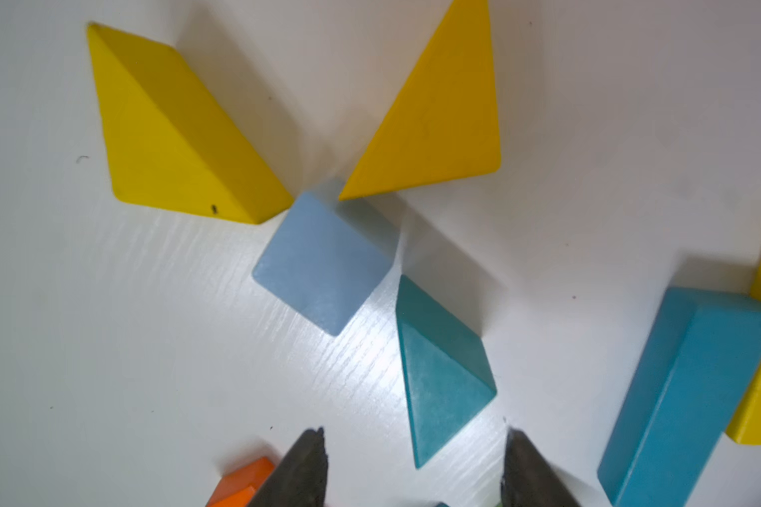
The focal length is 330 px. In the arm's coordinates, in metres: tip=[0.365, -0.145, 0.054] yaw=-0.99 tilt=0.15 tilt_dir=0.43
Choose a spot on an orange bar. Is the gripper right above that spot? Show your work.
Orange bar: pixel (233, 493)
Going straight down, the gripper lands at: (413, 412)
Offset right in the picture ≈ -0.077 m
Offset up in the picture ≈ -0.057 m
Picture right, in the arm's axes = (cos(yaw), sin(yaw)) = (cos(-0.99), sin(-0.99)) = (0.549, -0.836)
Picture up, in the arm's axes = (-sin(yaw), cos(yaw)) = (0.836, 0.549)
Move = offset right · picture right + offset up · picture up = -0.077 · (0.549, -0.836) + (-0.057) · (0.836, 0.549) = (-0.090, 0.033) m
Goal = tip + move = (0.365, -0.145) + (-0.090, 0.033) = (0.275, -0.112) m
Distance to move = √((-0.090)² + 0.033²) = 0.096 m
Lined up (within 0.02 m)? 0.096 ≥ 0.02, so no
